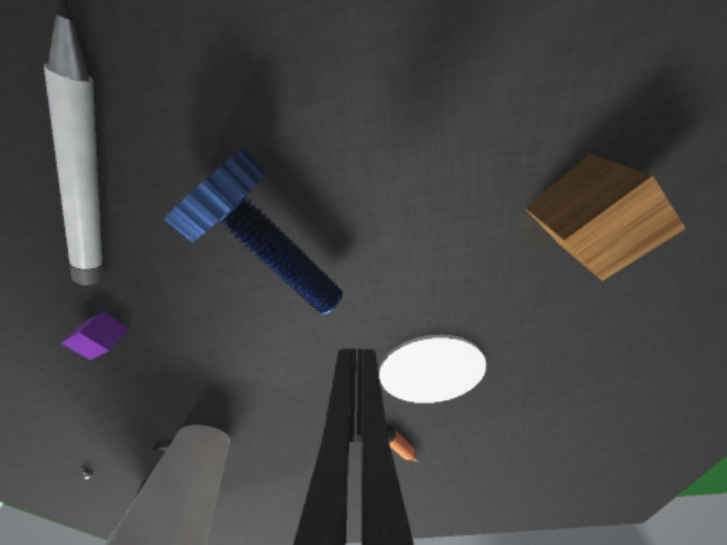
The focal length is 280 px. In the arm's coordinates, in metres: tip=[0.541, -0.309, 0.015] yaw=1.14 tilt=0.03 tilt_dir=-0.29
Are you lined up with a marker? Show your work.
Marker: pixel (75, 148)
Going straight down, the gripper lands at: (358, 259)
Error right in the image ≈ -0.131 m
Error up in the image ≈ 0.067 m
Image right, in the arm's axes = (cos(yaw), sin(yaw)) = (cos(1.14), sin(1.14)) = (0.418, 0.909)
Image up, in the arm's axes = (-sin(yaw), cos(yaw)) = (-0.909, 0.418)
Move = error right · image right + error up · image up = -0.131 · (0.418, 0.909) + 0.067 · (-0.909, 0.418) = (-0.116, -0.091) m
Target = tip + move = (0.541, -0.309) + (-0.116, -0.091) = (0.425, -0.400) m
Length of the move = √((-0.116)² + (-0.091)²) = 0.147 m
Lined up (within 0.02 m)? 0.147 ≥ 0.02, so no
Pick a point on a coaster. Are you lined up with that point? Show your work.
Coaster: pixel (432, 368)
Going straight down, the gripper lands at: (358, 259)
Error right in the image ≈ 0.065 m
Error up in the image ≈ -0.109 m
Image right, in the arm's axes = (cos(yaw), sin(yaw)) = (cos(1.14), sin(1.14)) = (0.418, 0.909)
Image up, in the arm's axes = (-sin(yaw), cos(yaw)) = (-0.909, 0.418)
Move = error right · image right + error up · image up = 0.065 · (0.418, 0.909) + (-0.109) · (-0.909, 0.418) = (0.126, 0.014) m
Target = tip + move = (0.541, -0.309) + (0.126, 0.014) = (0.667, -0.295) m
Length of the move = √(0.126² + 0.014²) = 0.127 m
Lined up (within 0.02 m)? 0.127 ≥ 0.02, so no
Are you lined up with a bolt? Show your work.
Bolt: pixel (252, 229)
Going straight down, the gripper lands at: (358, 259)
Error right in the image ≈ -0.053 m
Error up in the image ≈ 0.035 m
Image right, in the arm's axes = (cos(yaw), sin(yaw)) = (cos(1.14), sin(1.14)) = (0.418, 0.909)
Image up, in the arm's axes = (-sin(yaw), cos(yaw)) = (-0.909, 0.418)
Move = error right · image right + error up · image up = -0.053 · (0.418, 0.909) + 0.035 · (-0.909, 0.418) = (-0.054, -0.034) m
Target = tip + move = (0.541, -0.309) + (-0.054, -0.034) = (0.487, -0.343) m
Length of the move = √((-0.054)² + (-0.034)²) = 0.064 m
Lined up (within 0.02 m)? 0.064 ≥ 0.02, so no
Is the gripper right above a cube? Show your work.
Cube: pixel (607, 215)
Going straight down, the gripper lands at: (358, 259)
Error right in the image ≈ 0.110 m
Error up in the image ≈ 0.050 m
Image right, in the arm's axes = (cos(yaw), sin(yaw)) = (cos(1.14), sin(1.14)) = (0.418, 0.909)
Image up, in the arm's axes = (-sin(yaw), cos(yaw)) = (-0.909, 0.418)
Move = error right · image right + error up · image up = 0.110 · (0.418, 0.909) + 0.050 · (-0.909, 0.418) = (0.001, 0.121) m
Target = tip + move = (0.541, -0.309) + (0.001, 0.121) = (0.542, -0.188) m
Length of the move = √(0.001² + 0.121²) = 0.121 m
Lined up (within 0.02 m)? 0.121 ≥ 0.02, so no
